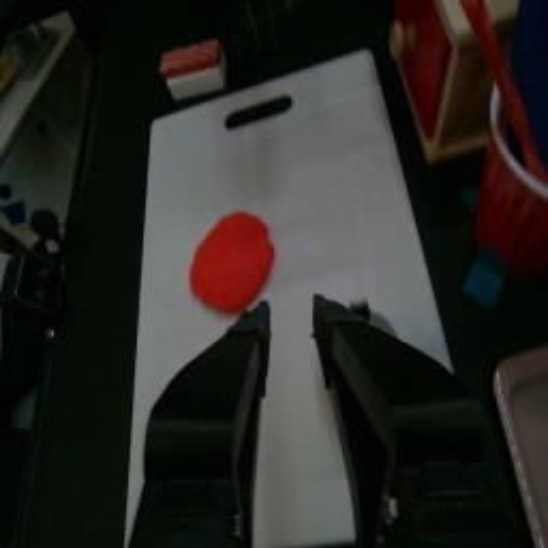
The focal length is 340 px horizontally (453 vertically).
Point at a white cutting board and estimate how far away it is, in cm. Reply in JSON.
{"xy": [324, 174], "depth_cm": 33.6}
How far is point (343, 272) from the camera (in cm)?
29.5
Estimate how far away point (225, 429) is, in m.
0.071
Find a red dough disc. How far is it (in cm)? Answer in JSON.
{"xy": [232, 266], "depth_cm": 31.6}
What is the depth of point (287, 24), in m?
0.413
